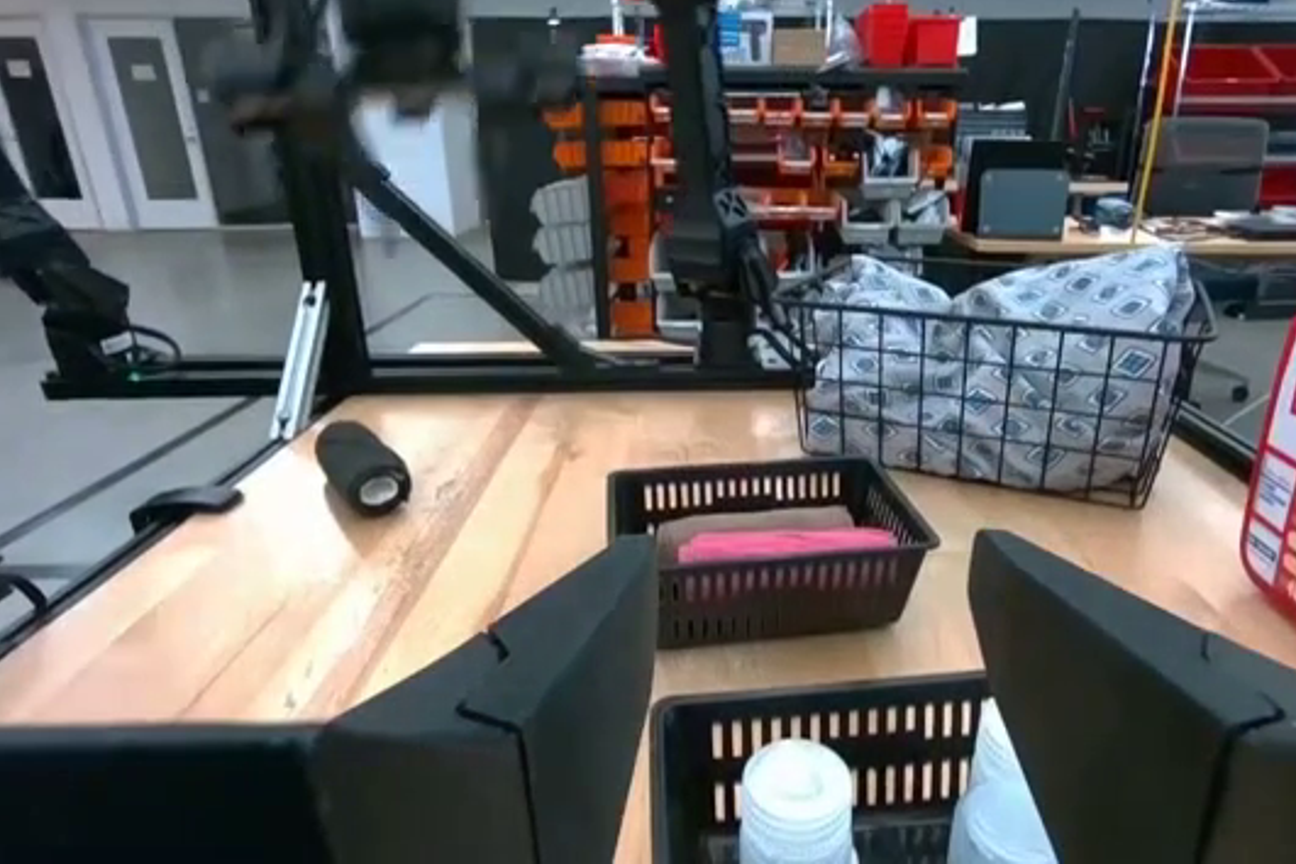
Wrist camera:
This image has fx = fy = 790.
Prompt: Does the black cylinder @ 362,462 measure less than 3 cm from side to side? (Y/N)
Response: N

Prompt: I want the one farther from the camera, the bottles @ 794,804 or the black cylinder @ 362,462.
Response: black cylinder

